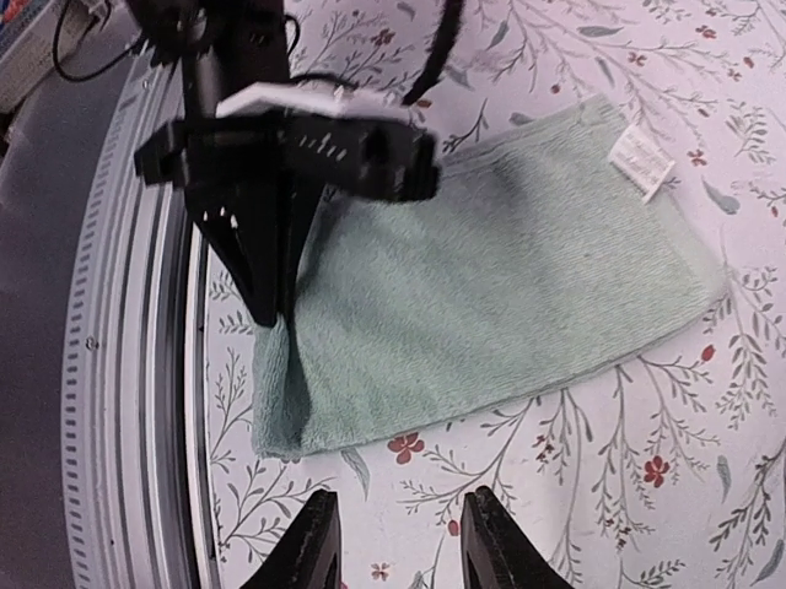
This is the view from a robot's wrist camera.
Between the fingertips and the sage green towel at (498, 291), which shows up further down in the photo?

The fingertips

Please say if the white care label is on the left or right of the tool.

Right

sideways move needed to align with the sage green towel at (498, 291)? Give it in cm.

Right: 4.7 centimetres

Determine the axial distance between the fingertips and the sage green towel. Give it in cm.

11.1 centimetres

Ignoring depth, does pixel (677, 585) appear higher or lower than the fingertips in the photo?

Lower

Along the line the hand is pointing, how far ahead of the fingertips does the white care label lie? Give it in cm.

13.2 centimetres

